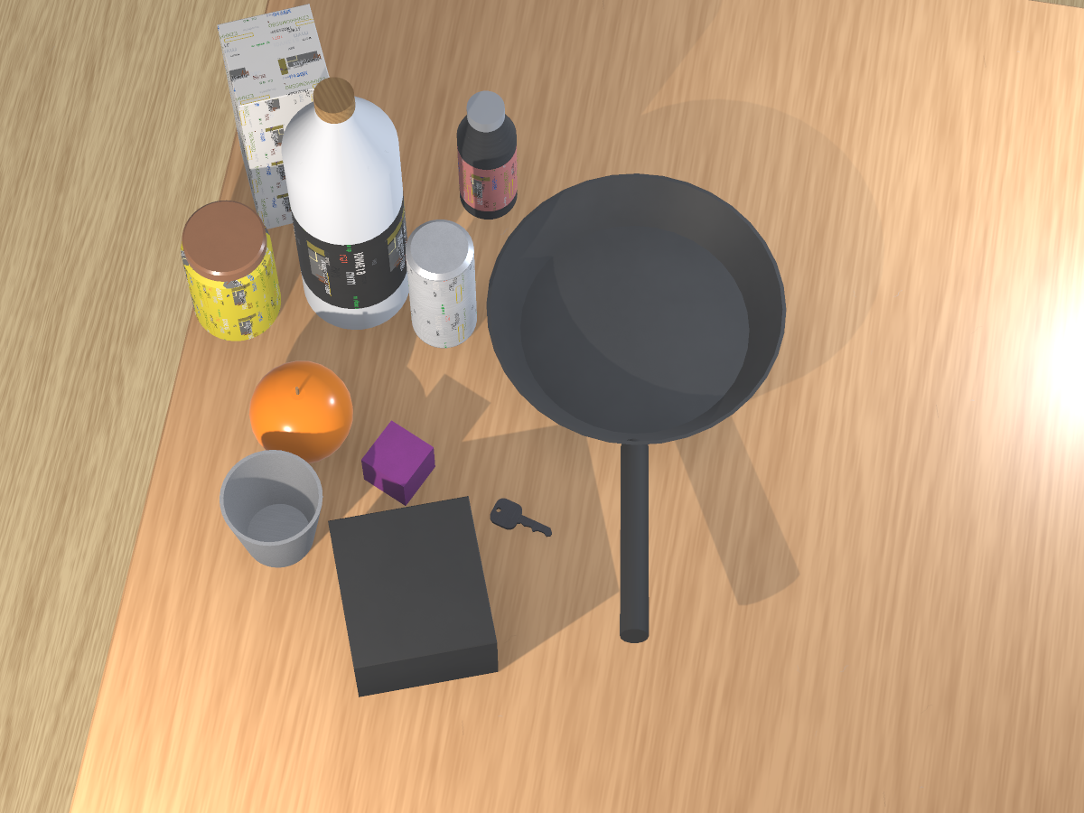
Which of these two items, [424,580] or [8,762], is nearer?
[424,580]

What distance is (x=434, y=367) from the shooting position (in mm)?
2469

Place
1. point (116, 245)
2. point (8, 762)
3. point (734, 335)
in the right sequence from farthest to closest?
point (116, 245) → point (8, 762) → point (734, 335)

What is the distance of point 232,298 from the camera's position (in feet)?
7.869

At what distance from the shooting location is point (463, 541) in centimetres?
233.4

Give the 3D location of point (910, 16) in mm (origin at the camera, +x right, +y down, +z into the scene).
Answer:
(314, -332, 2599)

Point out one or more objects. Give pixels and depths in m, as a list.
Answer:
- can (442, 283): 2.360 m
- pan (636, 328): 2.479 m

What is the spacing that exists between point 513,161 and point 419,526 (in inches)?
12.59

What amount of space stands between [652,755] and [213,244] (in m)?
0.522

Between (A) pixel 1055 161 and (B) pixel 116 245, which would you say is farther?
(B) pixel 116 245

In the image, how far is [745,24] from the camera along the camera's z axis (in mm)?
2596

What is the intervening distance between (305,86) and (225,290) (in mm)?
176

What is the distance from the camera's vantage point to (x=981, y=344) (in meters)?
2.478

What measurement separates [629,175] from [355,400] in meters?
0.289

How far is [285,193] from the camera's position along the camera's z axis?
247.0cm

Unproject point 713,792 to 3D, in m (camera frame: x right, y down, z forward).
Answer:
(0.131, 0.295, 2.329)

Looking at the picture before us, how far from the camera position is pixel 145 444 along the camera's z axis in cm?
310.4

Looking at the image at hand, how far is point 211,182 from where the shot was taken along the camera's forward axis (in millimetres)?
3223
